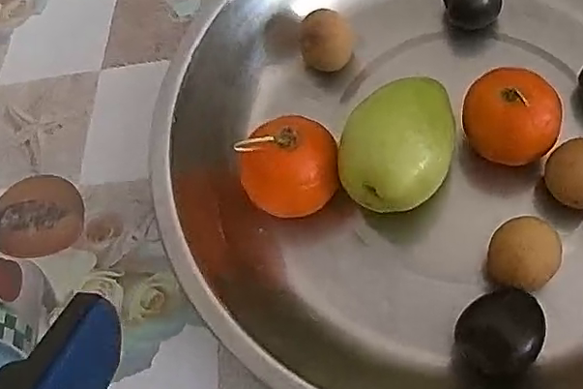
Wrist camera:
If the green pear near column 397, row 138 started tipping sideways toward the small brown fruit near column 526, row 248, which side of the green pear, right or left as the camera sees it, would need a brace? -> right
Suppose the planner flips the frame vertically. Which side, left or right, holds the dark fruit near column 499, row 336? -> right
Were the wrist camera rolled upside down about its lens axis, would the dark fruit near column 499, row 336 show up to the left or right of the green pear? -> left
